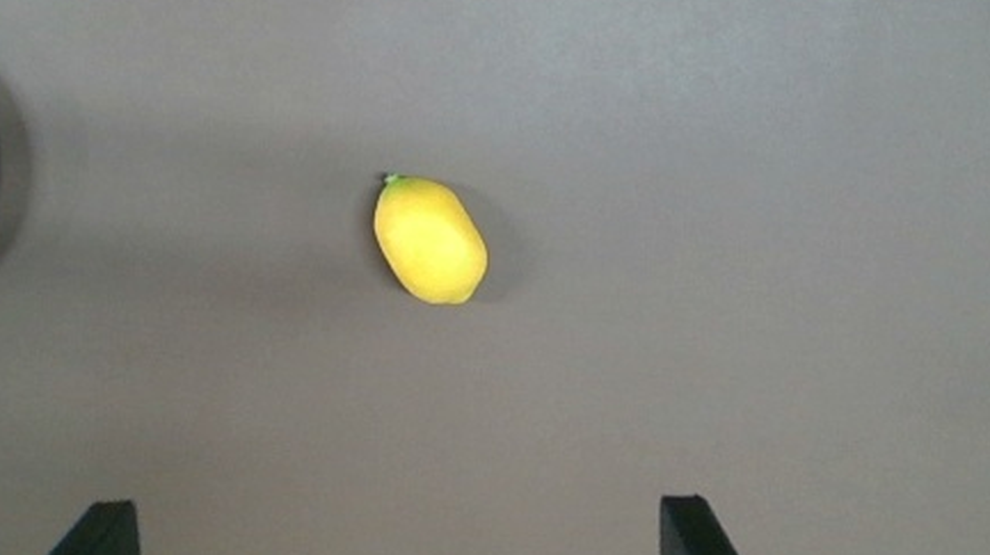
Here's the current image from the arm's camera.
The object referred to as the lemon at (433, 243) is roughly 0.09 m long.
